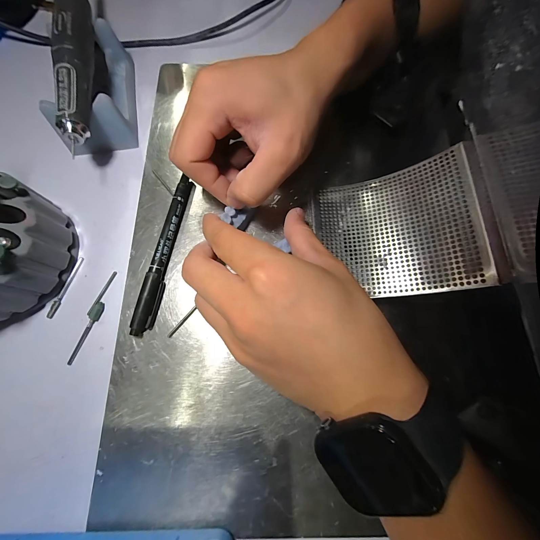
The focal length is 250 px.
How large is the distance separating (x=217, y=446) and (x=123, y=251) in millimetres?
162

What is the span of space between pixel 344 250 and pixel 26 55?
15.50 inches

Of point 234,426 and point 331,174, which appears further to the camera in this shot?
point 331,174

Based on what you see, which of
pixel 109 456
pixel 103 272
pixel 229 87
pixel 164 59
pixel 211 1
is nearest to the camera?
pixel 229 87

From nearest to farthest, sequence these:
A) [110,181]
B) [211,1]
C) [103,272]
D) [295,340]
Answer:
[295,340]
[103,272]
[110,181]
[211,1]

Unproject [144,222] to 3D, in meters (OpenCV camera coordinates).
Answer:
(-0.106, -0.041, 0.210)

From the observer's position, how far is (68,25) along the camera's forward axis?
19.4 cm

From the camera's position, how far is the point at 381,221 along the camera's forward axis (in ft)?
0.633

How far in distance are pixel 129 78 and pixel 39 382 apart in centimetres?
28.0

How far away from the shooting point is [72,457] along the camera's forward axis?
0.537ft

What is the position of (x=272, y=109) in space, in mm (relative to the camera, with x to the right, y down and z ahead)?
(1, -95, 147)

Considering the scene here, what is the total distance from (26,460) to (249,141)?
0.257m

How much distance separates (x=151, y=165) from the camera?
225 millimetres

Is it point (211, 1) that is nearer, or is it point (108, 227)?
point (108, 227)

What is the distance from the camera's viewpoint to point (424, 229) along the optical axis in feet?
0.574

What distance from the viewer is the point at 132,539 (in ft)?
0.470

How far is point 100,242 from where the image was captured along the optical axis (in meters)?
0.205

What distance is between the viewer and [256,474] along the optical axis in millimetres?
162

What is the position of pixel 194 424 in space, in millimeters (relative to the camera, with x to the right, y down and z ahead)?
(-51, 106, 169)

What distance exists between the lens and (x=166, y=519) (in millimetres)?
155

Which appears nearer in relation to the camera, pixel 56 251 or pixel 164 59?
pixel 56 251

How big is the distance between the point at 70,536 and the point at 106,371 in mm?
90

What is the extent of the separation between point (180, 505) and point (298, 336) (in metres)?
0.146
